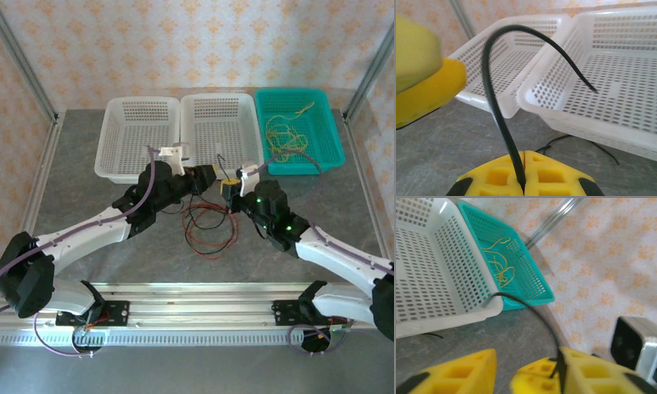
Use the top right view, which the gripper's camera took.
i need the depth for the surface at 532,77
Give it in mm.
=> Approximately 303 mm.
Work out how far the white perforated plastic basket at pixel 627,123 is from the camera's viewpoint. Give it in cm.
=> Approximately 30.0 cm.
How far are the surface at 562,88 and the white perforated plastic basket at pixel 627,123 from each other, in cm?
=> My estimate is 14.2 cm.
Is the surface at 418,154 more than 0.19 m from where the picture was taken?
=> Yes
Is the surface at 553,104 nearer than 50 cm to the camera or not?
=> Yes
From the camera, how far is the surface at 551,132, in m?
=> The depth is 0.336 m.
